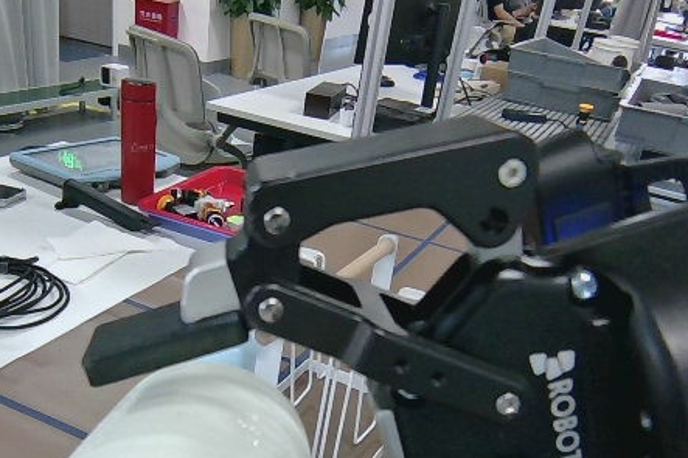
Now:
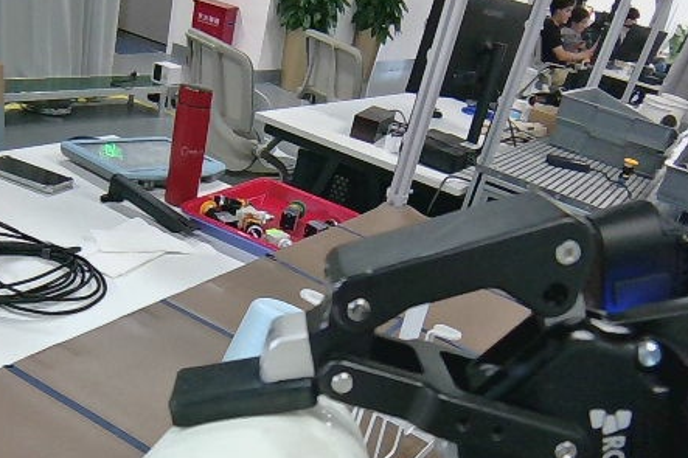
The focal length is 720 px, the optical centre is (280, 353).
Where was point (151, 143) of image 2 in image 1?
[102, 145]
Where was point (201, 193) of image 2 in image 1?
[157, 188]
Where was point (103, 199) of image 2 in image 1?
[58, 206]
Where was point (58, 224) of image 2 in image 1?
[13, 237]
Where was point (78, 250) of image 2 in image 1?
[35, 260]
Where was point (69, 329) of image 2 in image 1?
[33, 341]
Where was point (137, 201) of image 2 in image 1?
[92, 204]
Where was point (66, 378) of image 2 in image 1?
[32, 390]
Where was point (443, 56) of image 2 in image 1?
[384, 19]
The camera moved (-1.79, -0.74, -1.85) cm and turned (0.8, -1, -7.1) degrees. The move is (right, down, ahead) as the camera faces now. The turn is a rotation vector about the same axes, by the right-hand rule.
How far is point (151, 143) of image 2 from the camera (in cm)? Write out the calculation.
Same point in image 1: (102, 145)
Lens distortion: small
Without the rotation = (102, 145) rotated by (-0.8, 1, 7.1) degrees = (142, 137)
Parallax in x = 142 - 151 = -9 px, too small to triangulate
Estimated depth: about 158.5 cm
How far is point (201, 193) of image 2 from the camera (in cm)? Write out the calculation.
Same point in image 1: (157, 188)
Lens distortion: small
Without the rotation = (157, 188) rotated by (-0.8, 1, 7.1) degrees = (191, 186)
Parallax in x = 191 - 201 = -10 px
Pixels from centre = 191 - 280 = -89 px
Depth = (focal length * move right - pixels from centre * move ahead) / parallax = (720 * (-1.79) - (-89) * (-1.85)) / (-10) = (-1288.8 - 164.65) / (-10) = -1453.45 / (-10) = 145.3 cm
